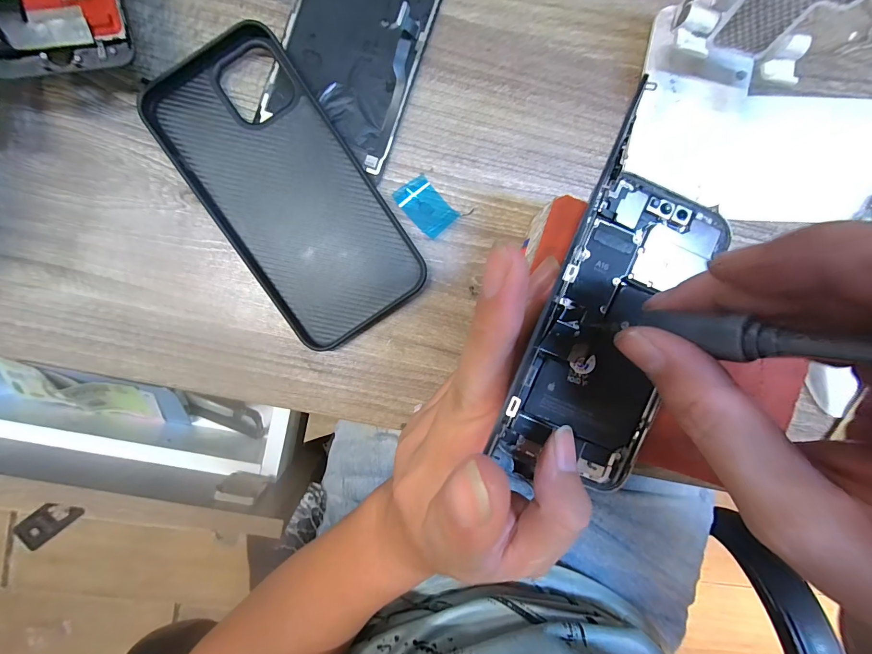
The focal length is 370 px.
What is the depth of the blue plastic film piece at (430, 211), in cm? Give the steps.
Opposite edges: (403, 184), (445, 229)
Real size ≈ 3.6 cm
Size in pixels = √((445 − 403)² + (229 − 184)²) = 62 px
Depth = focal length × real size / size in pixels = 370 × 3.6 / 62 = 21.5 cm
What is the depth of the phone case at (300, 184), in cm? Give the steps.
Opposite edges: (192, 53), (373, 325)
Real size ≈ 17.9 cm
Size in pixels = √((373 − 192)² + (325 − 53)²) = 327 px
Depth = focal length × real size / size in pixels = 370 × 17.9 / 327 = 20.3 cm
